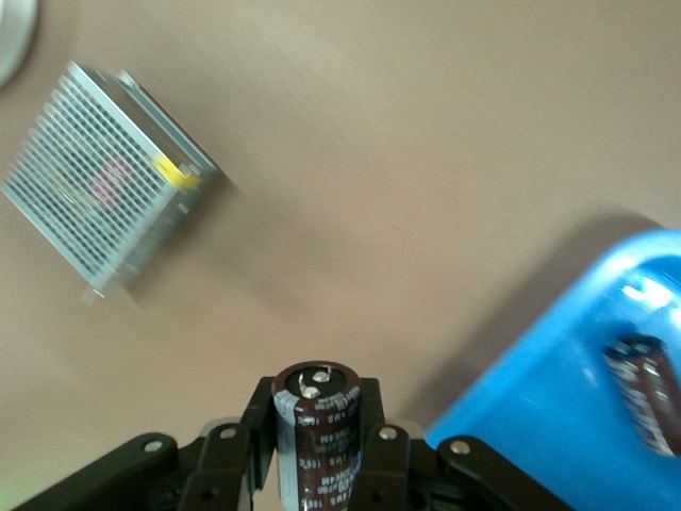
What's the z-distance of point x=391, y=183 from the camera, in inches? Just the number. 10.4
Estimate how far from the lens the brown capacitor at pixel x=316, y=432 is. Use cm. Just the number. 13.0
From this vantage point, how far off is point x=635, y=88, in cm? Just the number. 22.3
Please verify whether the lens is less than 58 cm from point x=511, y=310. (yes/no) Yes.
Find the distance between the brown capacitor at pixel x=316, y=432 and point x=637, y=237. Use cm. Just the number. 18.8
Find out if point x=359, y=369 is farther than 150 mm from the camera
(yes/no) Yes.
